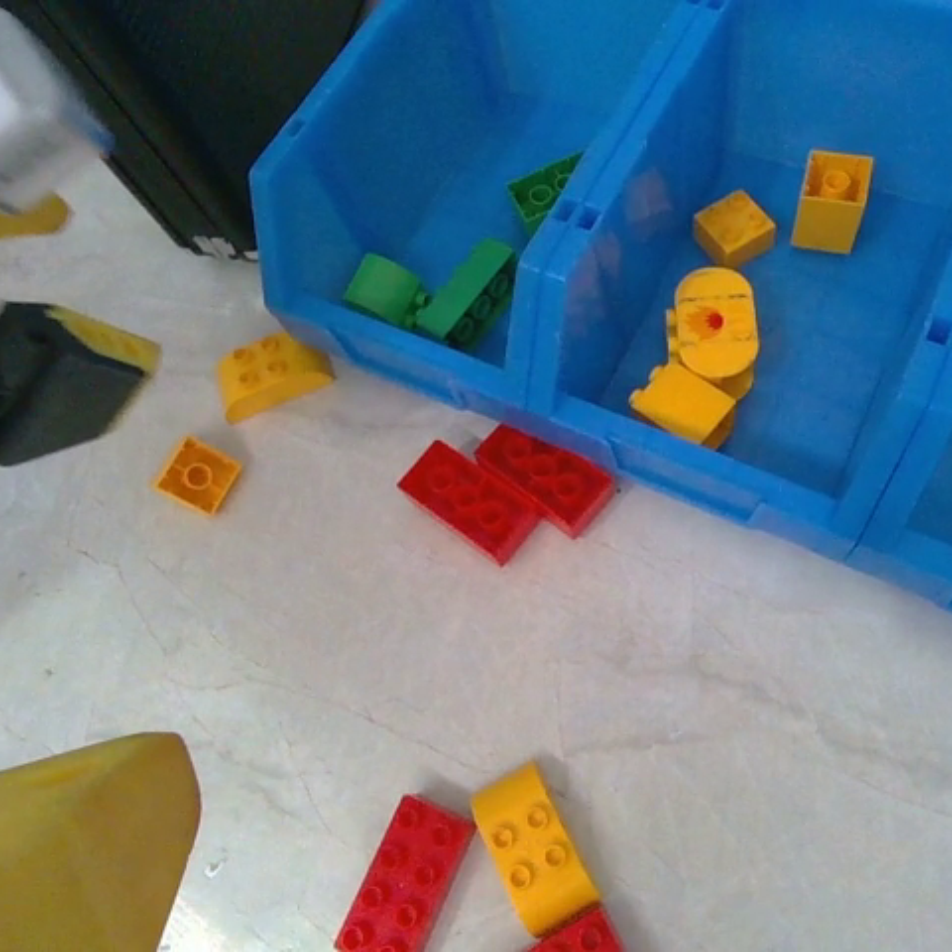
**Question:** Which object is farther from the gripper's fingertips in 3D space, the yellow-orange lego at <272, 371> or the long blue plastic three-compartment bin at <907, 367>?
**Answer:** the yellow-orange lego

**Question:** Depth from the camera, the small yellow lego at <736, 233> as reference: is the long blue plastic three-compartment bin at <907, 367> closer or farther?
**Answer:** closer

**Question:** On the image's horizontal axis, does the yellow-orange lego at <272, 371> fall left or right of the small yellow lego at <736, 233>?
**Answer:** left

